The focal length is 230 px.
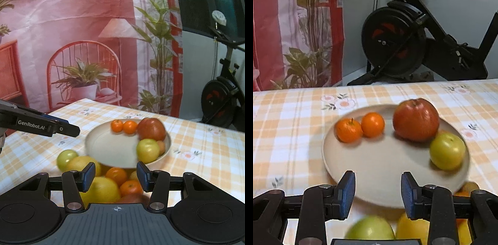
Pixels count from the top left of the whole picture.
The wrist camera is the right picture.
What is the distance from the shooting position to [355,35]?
1534 millimetres

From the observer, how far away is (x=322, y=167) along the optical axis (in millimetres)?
289

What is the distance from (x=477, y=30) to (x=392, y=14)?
0.551 m

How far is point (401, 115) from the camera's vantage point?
1.022ft

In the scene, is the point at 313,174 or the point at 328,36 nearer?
the point at 313,174

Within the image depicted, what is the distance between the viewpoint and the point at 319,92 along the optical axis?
0.454 metres

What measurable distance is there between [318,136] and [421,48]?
1110 millimetres

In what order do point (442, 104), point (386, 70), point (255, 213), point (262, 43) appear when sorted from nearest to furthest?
point (255, 213)
point (442, 104)
point (262, 43)
point (386, 70)

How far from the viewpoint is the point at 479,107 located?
434mm

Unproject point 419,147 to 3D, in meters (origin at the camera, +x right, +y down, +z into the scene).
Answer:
(0.064, 0.036, 0.322)

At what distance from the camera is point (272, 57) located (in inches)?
26.70

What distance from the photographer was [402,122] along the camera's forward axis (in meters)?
0.311

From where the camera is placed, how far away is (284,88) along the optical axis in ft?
2.551

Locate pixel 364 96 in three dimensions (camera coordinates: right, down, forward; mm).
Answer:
(-23, -52, 447)

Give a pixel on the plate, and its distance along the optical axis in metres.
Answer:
(369, 175), 0.277 metres

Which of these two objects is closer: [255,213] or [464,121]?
[255,213]

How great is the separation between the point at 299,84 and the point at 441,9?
3.538ft

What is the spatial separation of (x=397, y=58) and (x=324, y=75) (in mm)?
612
